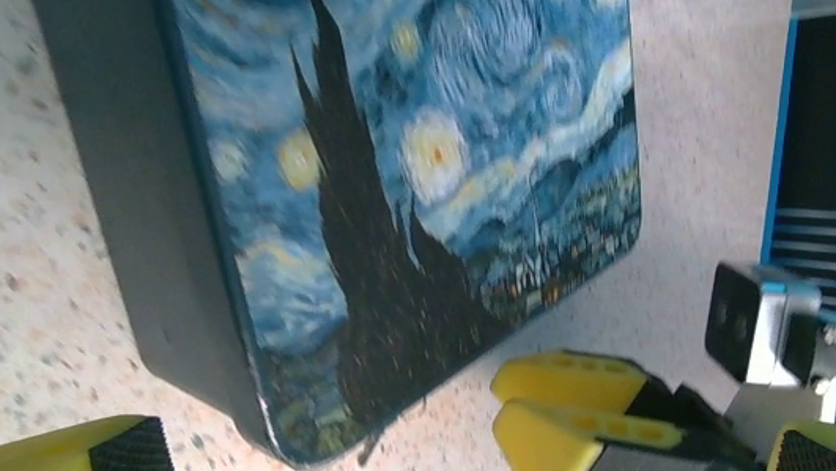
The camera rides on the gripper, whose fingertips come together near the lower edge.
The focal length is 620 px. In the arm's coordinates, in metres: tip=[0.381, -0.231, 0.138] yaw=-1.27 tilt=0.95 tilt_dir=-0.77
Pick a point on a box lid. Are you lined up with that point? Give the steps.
Box lid: pixel (410, 115)
Where the gripper would land if it went straight down: (275, 381)
Gap right in the picture ≈ 0.036 m
Gap up in the picture ≈ 0.057 m
Picture right, in the arm's axes = (cos(yaw), sin(yaw)) = (cos(-1.27), sin(-1.27)) = (0.296, -0.955)
Picture up, in the arm's axes = (-sin(yaw), cos(yaw)) = (0.955, 0.296)
Move = gap right * picture right + gap up * picture up = 0.036 * (0.296, -0.955) + 0.057 * (0.955, 0.296) = (0.065, -0.018) m
Goal = tip + move = (0.381, -0.231) + (0.065, -0.018) = (0.446, -0.249) m
Distance to move = sqrt(0.065^2 + (-0.018)^2) = 0.067 m
Lined up (within 0.02 m)? 0.067 >= 0.02, so no
